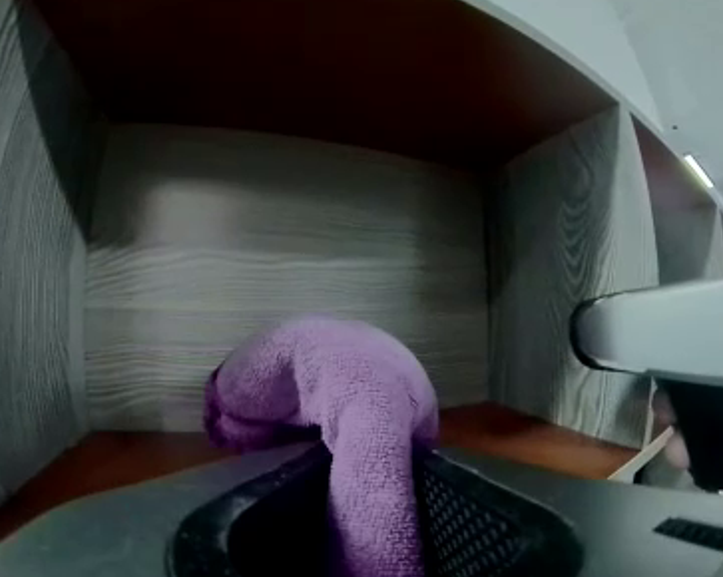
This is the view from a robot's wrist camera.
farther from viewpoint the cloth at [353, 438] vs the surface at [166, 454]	The surface at [166, 454].
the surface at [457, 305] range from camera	9.4 inches.
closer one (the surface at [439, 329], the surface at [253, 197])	The surface at [253, 197].
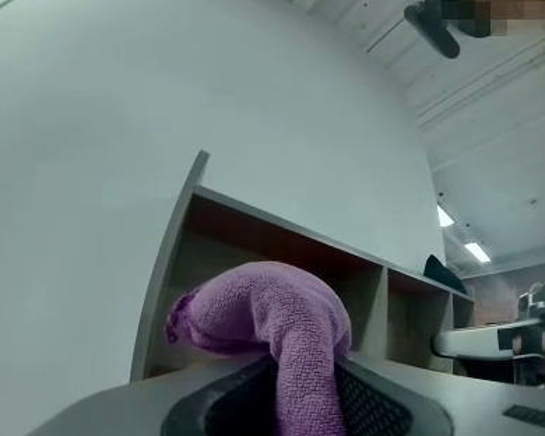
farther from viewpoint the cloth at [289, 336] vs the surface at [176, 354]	The surface at [176, 354].
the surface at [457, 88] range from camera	44.1 inches.
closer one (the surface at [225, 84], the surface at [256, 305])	The surface at [256, 305].
